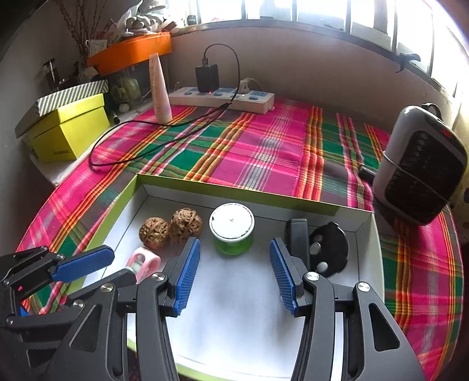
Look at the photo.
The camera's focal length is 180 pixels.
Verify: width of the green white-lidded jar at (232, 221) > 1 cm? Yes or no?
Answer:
yes
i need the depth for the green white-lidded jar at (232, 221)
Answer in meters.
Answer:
Approximately 0.134 m.
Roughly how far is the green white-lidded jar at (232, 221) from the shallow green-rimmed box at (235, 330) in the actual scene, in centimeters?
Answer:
About 8.5 cm.
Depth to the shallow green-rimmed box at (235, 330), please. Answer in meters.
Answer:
The shallow green-rimmed box at (235, 330) sits about 0.108 m away.
